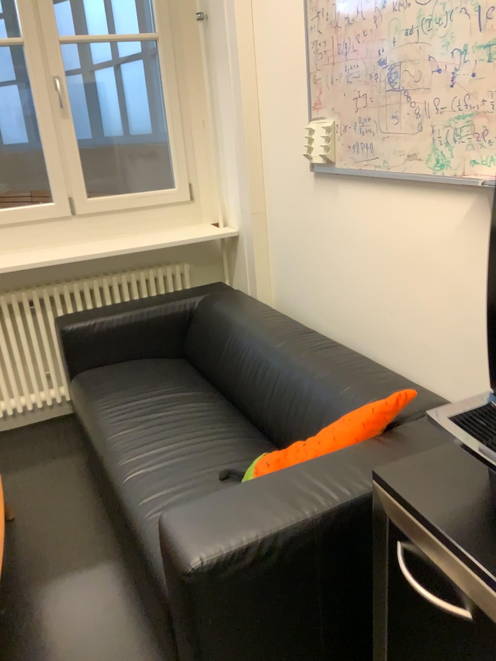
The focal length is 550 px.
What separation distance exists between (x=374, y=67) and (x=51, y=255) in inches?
66.9

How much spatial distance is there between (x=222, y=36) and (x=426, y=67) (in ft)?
4.66

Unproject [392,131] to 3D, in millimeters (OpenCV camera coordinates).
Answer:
(396, -521, 1498)

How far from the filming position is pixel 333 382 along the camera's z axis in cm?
170

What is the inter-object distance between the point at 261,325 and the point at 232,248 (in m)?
0.96

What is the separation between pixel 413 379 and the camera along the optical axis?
65.5 inches

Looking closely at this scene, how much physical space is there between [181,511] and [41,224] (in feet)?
6.48

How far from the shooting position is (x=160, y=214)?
9.61 ft

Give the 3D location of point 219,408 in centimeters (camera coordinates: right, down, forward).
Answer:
(-10, 32, 210)

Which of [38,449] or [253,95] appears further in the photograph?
[38,449]

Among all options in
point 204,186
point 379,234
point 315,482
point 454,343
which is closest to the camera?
point 315,482

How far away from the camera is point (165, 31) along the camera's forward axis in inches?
107

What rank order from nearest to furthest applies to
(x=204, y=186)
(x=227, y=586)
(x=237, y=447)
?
(x=227, y=586), (x=237, y=447), (x=204, y=186)

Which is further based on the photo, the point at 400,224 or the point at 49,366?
the point at 49,366

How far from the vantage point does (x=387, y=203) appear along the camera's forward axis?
5.29 ft

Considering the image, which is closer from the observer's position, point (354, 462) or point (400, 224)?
point (354, 462)

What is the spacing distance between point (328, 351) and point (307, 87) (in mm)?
897

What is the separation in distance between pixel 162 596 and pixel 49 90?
2.23 meters

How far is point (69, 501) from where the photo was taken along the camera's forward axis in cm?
226

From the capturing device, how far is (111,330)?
8.04 ft

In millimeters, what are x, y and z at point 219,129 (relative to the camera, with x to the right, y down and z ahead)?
(-134, -952, 2701)

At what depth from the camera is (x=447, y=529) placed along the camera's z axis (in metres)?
0.70

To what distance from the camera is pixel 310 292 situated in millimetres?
2184
